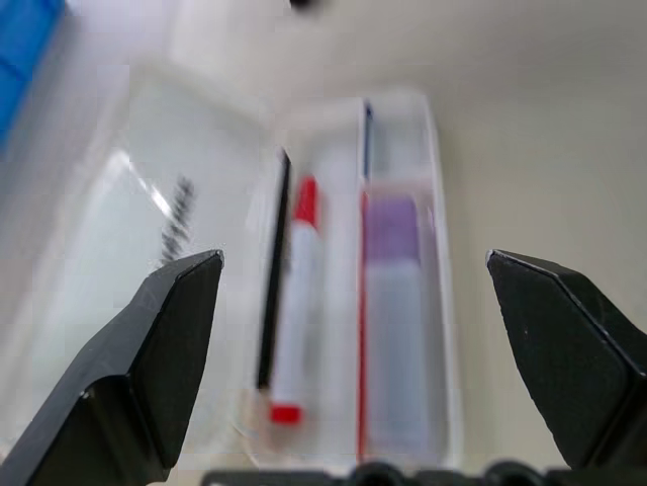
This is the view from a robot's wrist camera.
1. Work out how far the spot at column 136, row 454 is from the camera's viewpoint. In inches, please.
Estimated at 2.6 in.
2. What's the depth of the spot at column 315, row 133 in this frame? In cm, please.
The camera is 25.9 cm from the spot at column 315, row 133.
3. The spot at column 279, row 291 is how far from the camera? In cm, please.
Close to 20.2 cm.
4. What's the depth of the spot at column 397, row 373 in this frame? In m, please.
Roughly 0.174 m from the viewpoint.
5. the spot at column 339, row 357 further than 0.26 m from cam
no
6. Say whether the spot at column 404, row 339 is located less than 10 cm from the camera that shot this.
no
